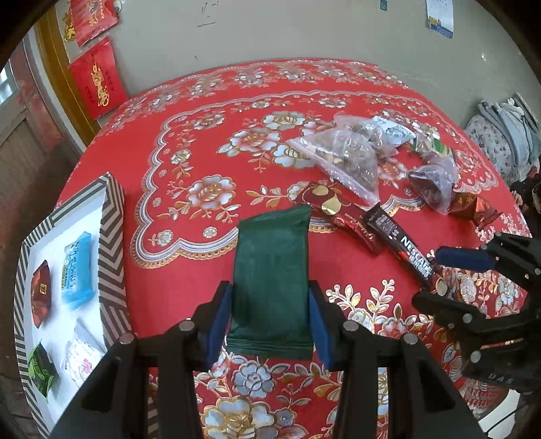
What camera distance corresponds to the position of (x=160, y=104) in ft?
1.122

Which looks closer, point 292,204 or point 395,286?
point 395,286

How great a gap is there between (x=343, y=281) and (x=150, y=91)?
0.652m

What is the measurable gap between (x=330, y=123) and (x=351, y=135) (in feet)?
0.299

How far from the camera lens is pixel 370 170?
16.6 cm

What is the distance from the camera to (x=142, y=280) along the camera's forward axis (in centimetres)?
15.0

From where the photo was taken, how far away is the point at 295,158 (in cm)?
21.0

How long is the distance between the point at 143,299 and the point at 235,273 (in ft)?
0.292

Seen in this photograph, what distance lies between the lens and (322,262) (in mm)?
151

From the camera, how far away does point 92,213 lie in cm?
19.0

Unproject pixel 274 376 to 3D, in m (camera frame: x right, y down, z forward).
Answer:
(0.004, 0.094, 0.112)

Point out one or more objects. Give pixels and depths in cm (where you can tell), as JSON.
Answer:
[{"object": "desk", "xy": [203, 142], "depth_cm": 23.7}, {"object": "blue packet", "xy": [77, 269]}, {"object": "dark red packet", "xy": [40, 297]}, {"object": "dark green packet", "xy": [272, 287], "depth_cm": 11.3}]

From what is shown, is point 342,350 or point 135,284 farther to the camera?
point 135,284

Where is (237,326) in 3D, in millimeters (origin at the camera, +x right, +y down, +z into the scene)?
(-17, 54, 111)

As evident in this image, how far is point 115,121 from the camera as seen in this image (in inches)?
13.56

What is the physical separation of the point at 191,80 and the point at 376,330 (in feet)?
1.995

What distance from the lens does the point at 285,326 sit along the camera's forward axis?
0.344 ft

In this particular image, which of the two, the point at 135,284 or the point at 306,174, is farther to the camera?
the point at 306,174
